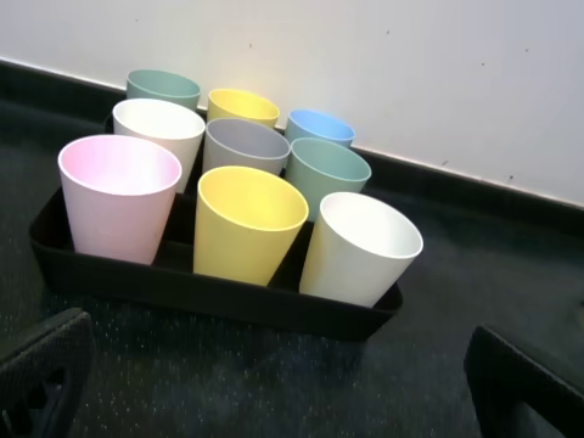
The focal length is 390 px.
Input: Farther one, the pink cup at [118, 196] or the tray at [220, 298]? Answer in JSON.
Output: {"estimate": "tray"}
